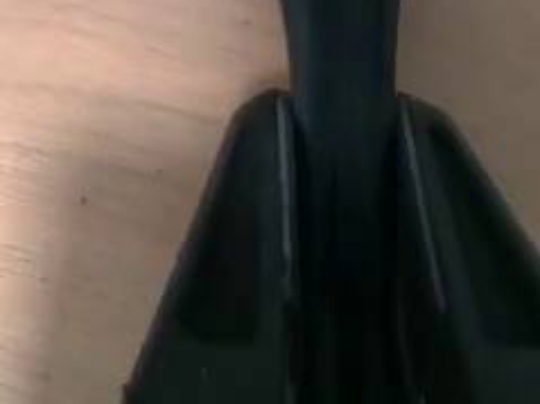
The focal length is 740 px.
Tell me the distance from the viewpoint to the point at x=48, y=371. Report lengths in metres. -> 0.121 m.
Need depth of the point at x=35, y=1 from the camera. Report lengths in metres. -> 0.135 m.
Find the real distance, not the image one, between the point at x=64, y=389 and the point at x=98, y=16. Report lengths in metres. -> 0.065 m.
